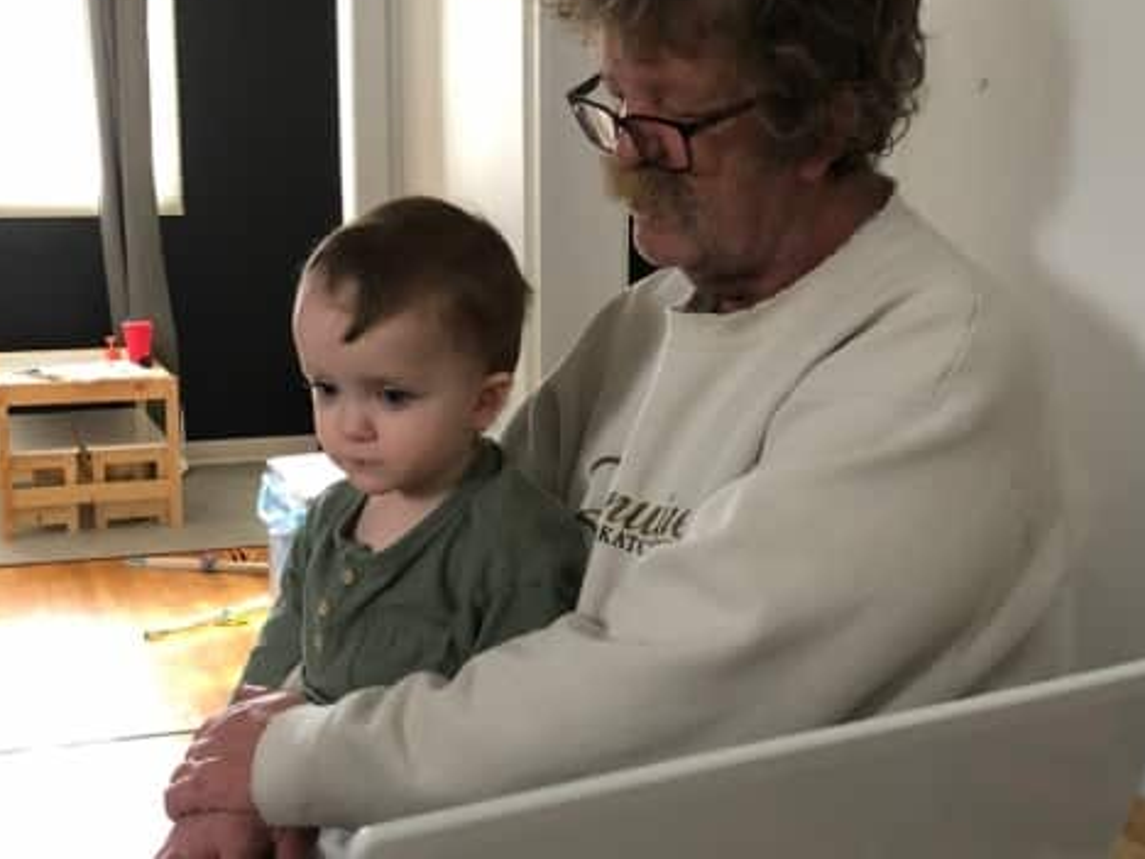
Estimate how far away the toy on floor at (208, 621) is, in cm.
329.5
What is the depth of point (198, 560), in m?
3.740
